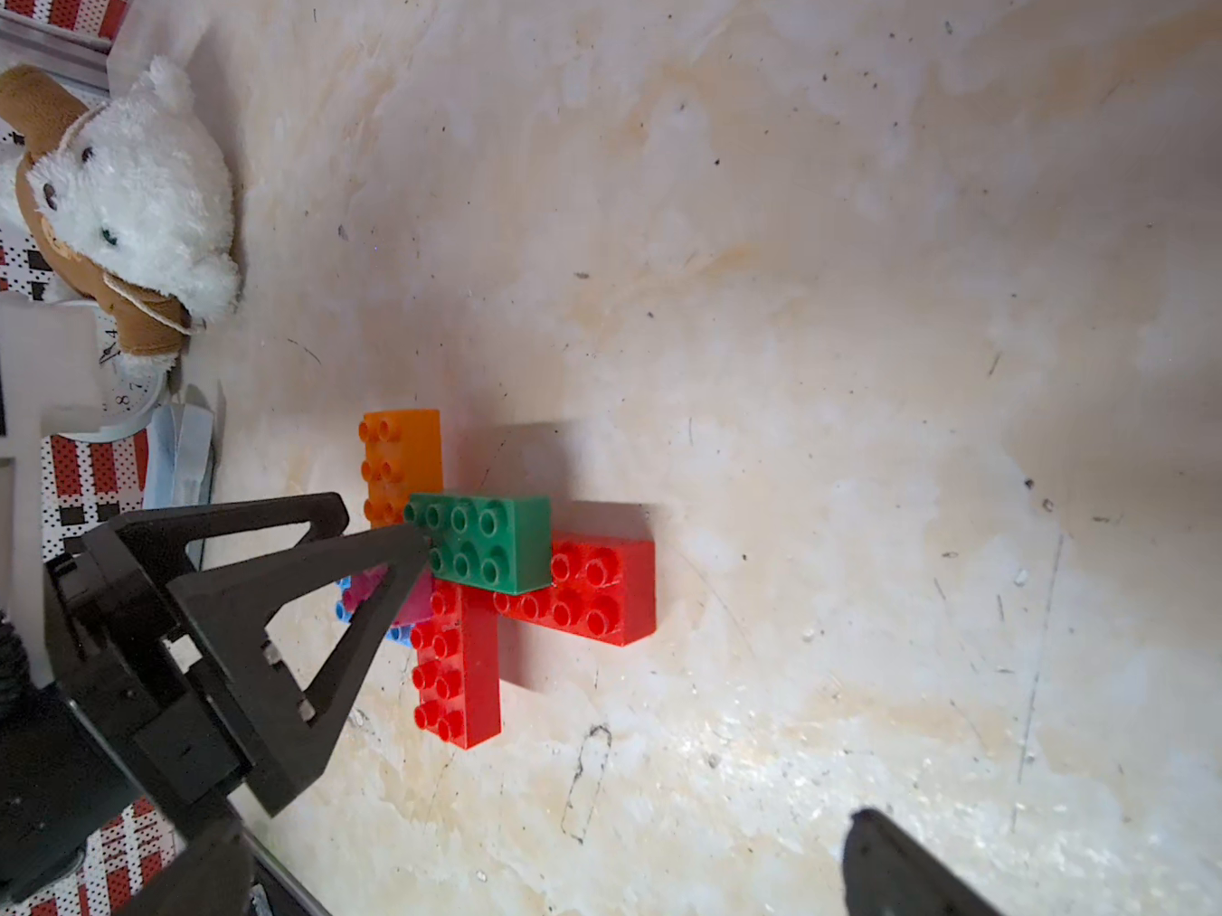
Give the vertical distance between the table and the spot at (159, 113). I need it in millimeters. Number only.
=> 49
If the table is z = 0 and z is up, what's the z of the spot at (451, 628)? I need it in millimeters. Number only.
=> 38
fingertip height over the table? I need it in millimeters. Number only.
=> 119
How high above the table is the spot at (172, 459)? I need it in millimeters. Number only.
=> 31
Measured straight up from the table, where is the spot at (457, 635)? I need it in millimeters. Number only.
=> 38
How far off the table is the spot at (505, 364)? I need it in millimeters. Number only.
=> 0
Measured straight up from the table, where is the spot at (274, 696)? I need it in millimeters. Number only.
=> 116
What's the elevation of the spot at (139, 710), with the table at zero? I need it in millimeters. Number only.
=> 147
